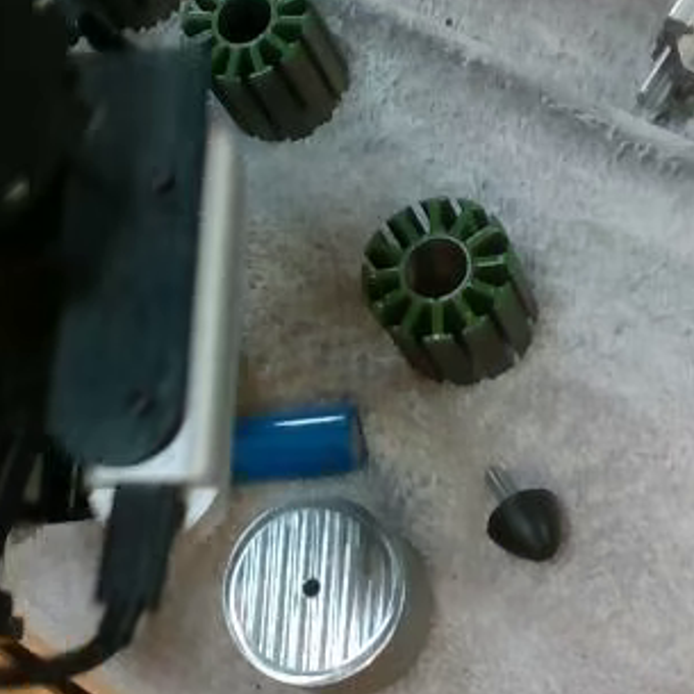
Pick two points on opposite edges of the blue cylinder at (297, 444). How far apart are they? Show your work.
Physical size ≈ 1.9 cm
Endpoints: (293, 410), (301, 478)
Size in pixels = √((301 − 293)² + (478 − 410)²) = 68 px
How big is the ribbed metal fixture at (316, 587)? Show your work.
Physical size ≈ 4.5 cm
Endpoints: (316, 501), (316, 686)
Size in pixels = 686 − 501 = 185 px
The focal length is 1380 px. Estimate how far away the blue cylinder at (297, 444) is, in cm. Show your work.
Depth = focal length × physical size / size in pixels = 1380 × 1.9 / 68 = 38.6 cm
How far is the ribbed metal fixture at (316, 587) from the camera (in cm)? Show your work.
Depth = focal length × physical size / size in pixels = 1380 × 4.5 / 185 = 33.6 cm
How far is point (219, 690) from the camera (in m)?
0.37
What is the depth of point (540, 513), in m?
0.35
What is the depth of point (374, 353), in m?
0.39
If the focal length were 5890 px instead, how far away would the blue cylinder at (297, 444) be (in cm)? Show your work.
Depth = focal length × physical size / size in pixels = 5890 × 1.9 / 68 = 164.6 cm
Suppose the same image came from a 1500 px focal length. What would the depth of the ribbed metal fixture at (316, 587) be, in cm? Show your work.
Depth = focal length × physical size / size in pixels = 1500 × 4.5 / 185 = 36.5 cm
